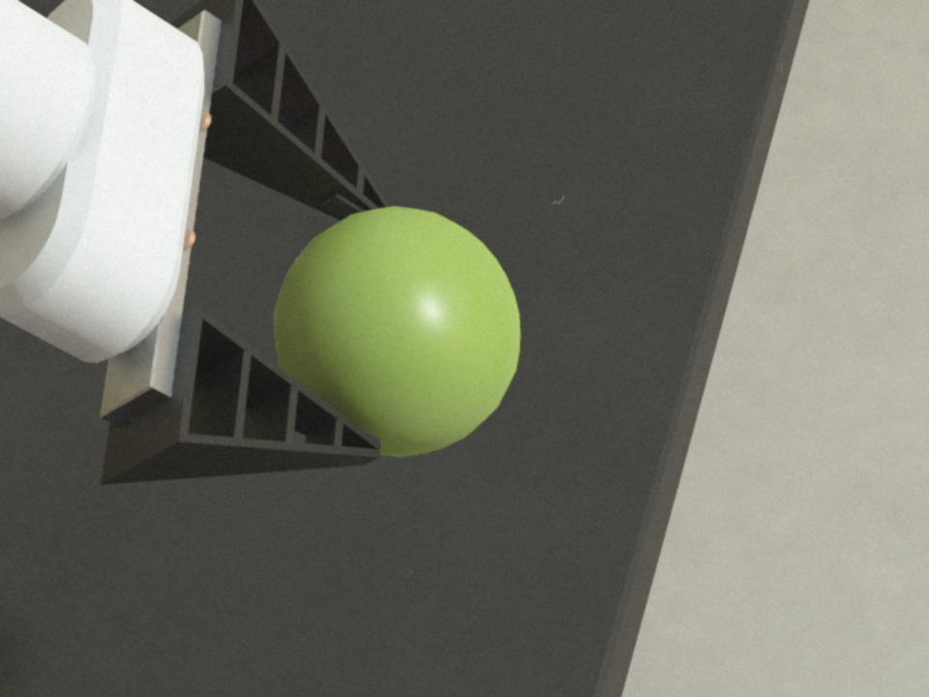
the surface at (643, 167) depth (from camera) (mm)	908
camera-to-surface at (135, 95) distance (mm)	547
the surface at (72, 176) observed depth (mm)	527
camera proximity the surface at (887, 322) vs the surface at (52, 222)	surface at (52, 222)
